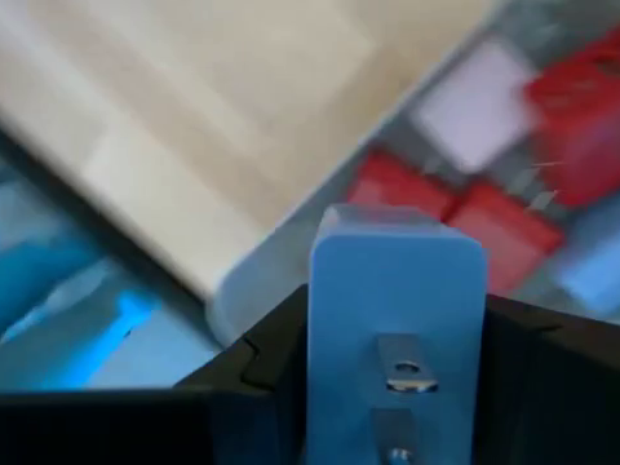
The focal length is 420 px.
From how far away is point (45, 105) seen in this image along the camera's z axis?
26.0cm

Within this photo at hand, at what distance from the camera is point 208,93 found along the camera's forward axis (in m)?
0.23

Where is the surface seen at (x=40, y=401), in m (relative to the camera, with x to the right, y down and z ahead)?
(-0.022, 0.014, 0.036)

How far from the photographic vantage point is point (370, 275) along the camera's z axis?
72 mm

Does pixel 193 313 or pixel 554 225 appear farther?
pixel 193 313

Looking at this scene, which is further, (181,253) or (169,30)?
(181,253)

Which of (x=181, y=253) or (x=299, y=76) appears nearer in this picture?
(x=299, y=76)

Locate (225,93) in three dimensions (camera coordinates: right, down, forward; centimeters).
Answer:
(-4.4, -7.4, 22.5)

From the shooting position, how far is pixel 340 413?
7.4 cm

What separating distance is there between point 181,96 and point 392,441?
21.5cm

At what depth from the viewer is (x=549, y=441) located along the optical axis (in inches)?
2.04

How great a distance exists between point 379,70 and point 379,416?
0.17 meters

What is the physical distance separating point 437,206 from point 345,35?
0.09 meters

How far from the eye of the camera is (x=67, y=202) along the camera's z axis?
11.14 inches

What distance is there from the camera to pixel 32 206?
29.4 centimetres

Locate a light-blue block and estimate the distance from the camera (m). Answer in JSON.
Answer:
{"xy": [398, 324], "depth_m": 0.072}

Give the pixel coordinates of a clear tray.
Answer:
(240, 304)

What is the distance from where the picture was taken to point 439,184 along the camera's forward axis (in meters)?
0.21

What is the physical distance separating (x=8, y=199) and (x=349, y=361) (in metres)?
0.31
